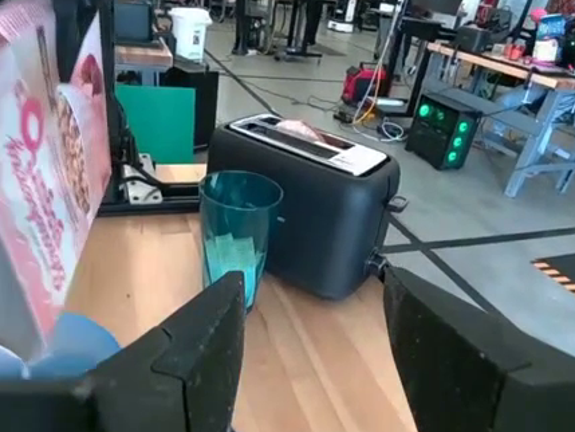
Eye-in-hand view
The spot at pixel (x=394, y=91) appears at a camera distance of 4.89 m.
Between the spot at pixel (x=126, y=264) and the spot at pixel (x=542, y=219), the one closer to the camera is the spot at pixel (x=126, y=264).
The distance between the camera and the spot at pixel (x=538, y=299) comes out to 2.18 m.
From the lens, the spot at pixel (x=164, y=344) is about 0.07 m away.
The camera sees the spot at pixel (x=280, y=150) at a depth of 0.53 m.
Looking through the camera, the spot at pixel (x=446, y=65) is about 3.96 m away.
